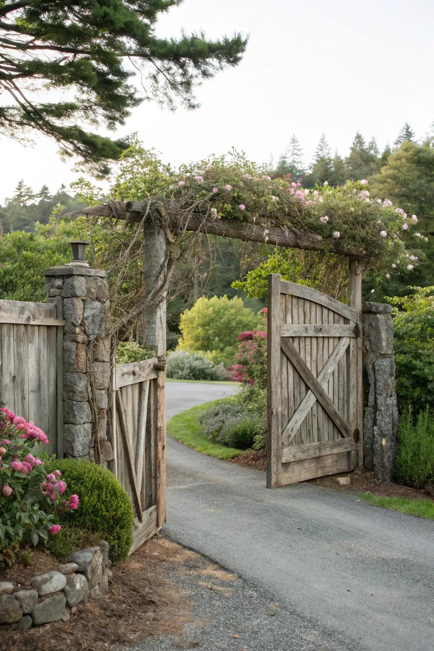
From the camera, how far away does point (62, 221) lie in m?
13.0

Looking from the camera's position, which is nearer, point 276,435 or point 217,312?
point 276,435

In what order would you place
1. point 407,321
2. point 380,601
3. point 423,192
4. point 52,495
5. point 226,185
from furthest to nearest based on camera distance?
point 423,192 > point 407,321 > point 226,185 > point 380,601 > point 52,495

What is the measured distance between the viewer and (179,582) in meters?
4.66

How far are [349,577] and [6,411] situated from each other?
311 centimetres

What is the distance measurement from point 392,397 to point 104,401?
5.36m

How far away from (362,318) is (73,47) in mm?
6281

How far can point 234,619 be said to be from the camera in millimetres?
4051

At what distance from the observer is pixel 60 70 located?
30.5 ft

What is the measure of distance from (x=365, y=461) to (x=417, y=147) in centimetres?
2244

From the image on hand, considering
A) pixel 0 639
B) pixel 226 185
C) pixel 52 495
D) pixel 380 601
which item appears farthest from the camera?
pixel 226 185

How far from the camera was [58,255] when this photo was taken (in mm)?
13273

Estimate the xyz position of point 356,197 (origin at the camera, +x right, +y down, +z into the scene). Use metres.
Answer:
(2.08, -1.90, 8.81)

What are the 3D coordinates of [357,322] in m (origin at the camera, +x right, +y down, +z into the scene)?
(2.13, -0.04, 8.97)

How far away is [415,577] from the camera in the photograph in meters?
4.98

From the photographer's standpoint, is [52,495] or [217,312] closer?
[52,495]

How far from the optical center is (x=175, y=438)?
458 inches

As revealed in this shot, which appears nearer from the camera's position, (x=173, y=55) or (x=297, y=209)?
(x=297, y=209)

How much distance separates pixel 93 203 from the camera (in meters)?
7.70

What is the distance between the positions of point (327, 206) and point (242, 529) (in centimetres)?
457

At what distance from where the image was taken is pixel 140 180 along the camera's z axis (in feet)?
22.9

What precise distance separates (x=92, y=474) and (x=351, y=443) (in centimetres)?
550

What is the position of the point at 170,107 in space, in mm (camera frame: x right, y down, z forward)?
(-810, -3807, 10336)
